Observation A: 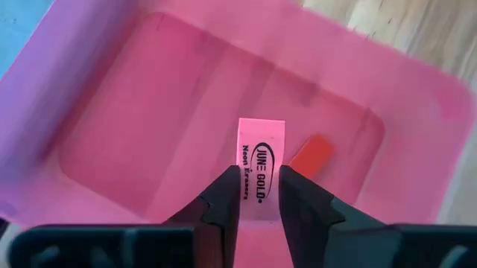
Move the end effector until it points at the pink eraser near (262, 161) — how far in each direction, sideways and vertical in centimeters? Left: 0 centimeters, up: 1 centimeter.
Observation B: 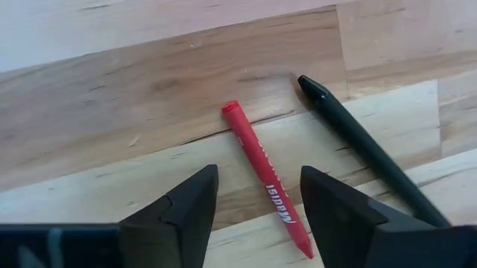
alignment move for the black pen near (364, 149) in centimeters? Right: 4 centimeters, up: 1 centimeter.
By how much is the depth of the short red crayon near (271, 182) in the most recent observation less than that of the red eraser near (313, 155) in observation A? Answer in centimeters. 9 centimeters.
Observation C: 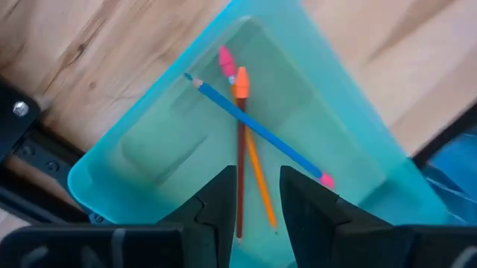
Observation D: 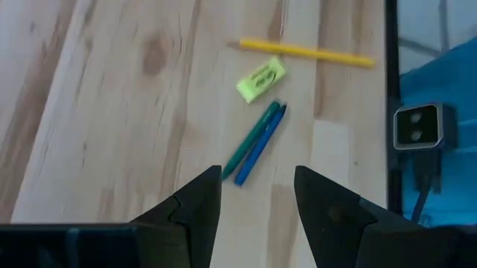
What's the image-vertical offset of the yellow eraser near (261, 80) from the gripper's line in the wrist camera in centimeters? Up: 3 centimeters.
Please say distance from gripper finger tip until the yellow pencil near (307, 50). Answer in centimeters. 18 centimeters.
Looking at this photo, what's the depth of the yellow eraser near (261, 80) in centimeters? 22 centimeters.
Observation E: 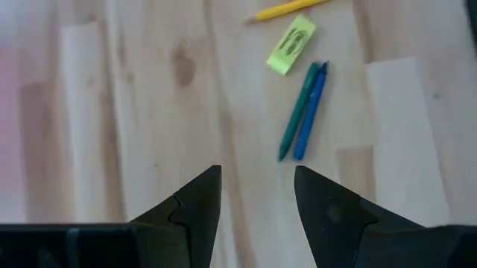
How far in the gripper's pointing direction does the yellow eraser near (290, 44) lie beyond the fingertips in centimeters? 12 centimeters.
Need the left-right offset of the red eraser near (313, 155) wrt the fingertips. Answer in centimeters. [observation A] Right: 5 centimeters.
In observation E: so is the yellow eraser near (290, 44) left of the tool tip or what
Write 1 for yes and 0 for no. 0
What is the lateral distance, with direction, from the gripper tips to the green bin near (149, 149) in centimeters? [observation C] Left: 9 centimeters.
